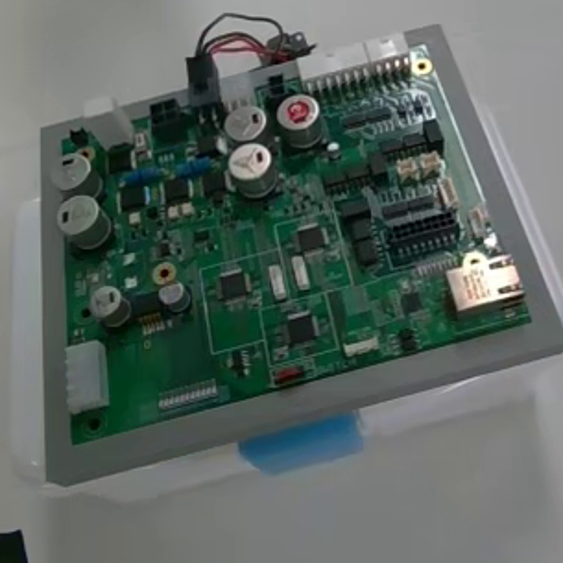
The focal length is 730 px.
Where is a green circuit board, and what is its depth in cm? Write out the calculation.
Pixel: (362, 251)
Endpoints: (67, 287), (474, 181)
Span in pixels = sqrt((474 - 67)**2 + (287 - 181)**2) = 421 px
Real span ~ 17.0 cm
Distance from the camera = focal length * real span / span in pixels = 730 * 17.0 / 421 = 29.5 cm
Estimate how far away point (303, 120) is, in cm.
30.0
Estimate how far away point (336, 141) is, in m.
0.311
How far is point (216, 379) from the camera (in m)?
0.266
